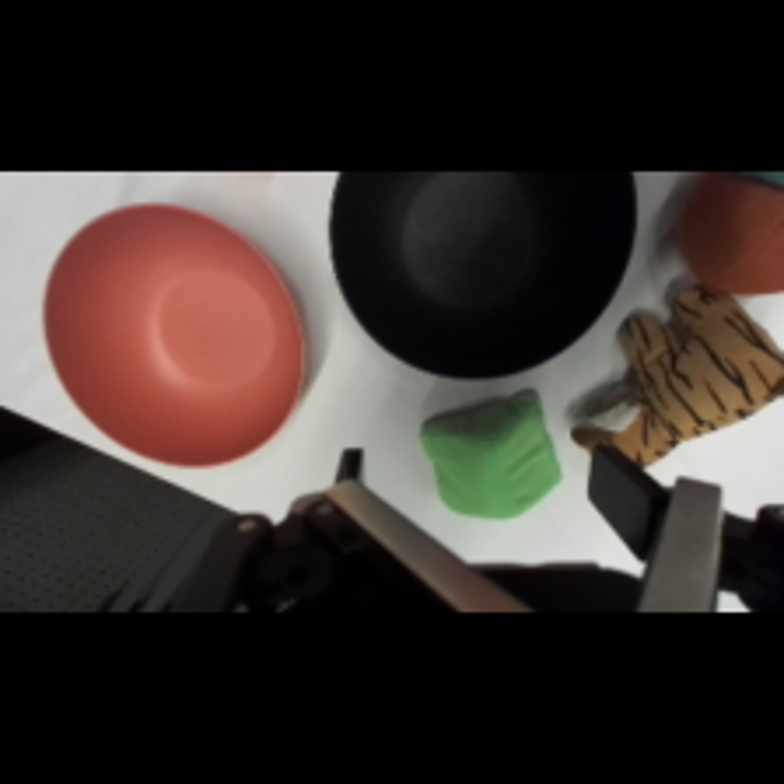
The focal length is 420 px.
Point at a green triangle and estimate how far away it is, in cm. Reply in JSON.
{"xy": [495, 453], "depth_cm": 30.3}
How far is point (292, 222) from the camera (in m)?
0.309
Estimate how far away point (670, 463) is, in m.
0.349
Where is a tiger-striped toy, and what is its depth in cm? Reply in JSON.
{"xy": [701, 376], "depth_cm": 26.3}
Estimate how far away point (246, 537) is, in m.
0.096
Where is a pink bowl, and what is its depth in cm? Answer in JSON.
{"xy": [176, 334], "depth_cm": 33.5}
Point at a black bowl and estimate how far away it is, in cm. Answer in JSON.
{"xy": [481, 264], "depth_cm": 30.6}
